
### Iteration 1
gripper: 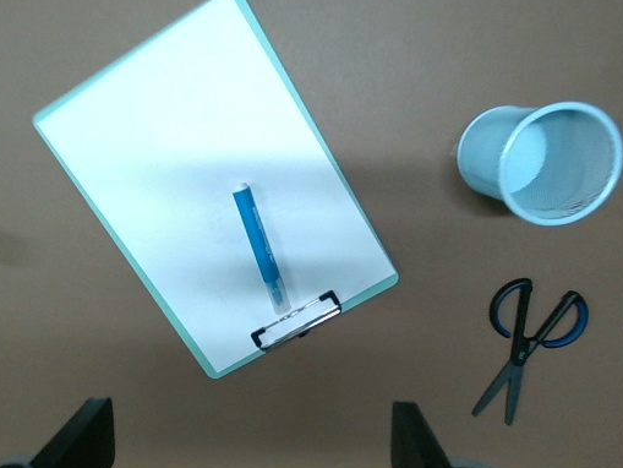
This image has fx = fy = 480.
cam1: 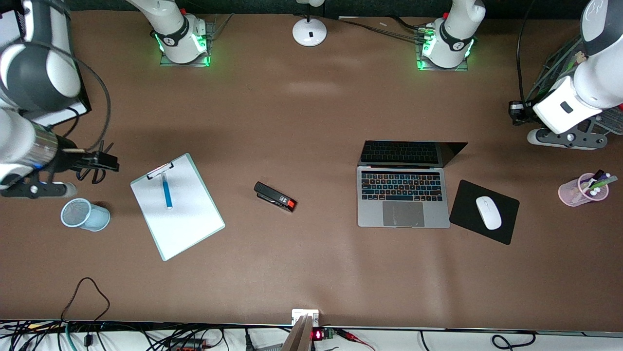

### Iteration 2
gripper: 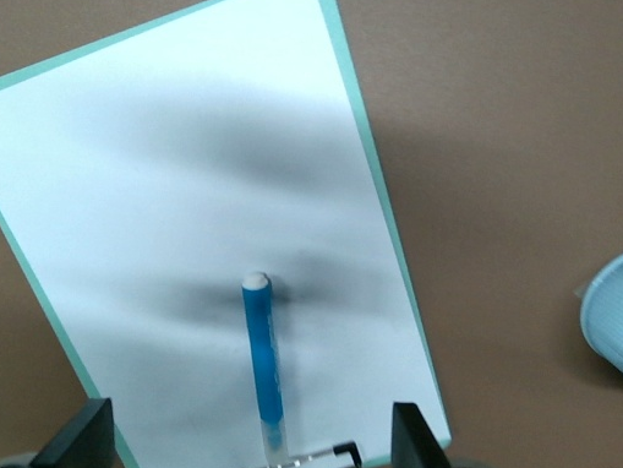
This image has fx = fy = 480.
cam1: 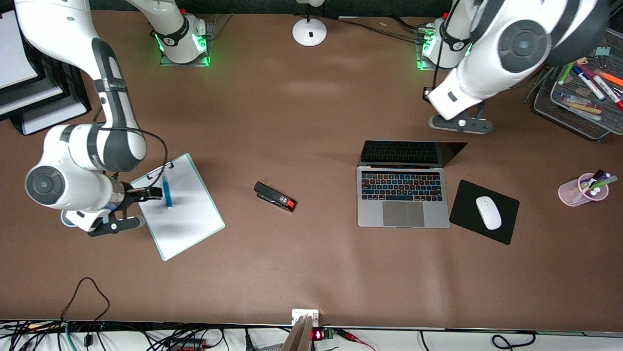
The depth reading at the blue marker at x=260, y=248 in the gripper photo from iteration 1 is 44 centimetres.
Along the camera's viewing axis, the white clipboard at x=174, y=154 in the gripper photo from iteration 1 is 43 centimetres out.
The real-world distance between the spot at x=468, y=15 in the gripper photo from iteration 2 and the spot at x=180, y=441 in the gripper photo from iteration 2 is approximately 31 centimetres.
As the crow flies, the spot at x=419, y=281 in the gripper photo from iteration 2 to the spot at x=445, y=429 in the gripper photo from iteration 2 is 11 centimetres.
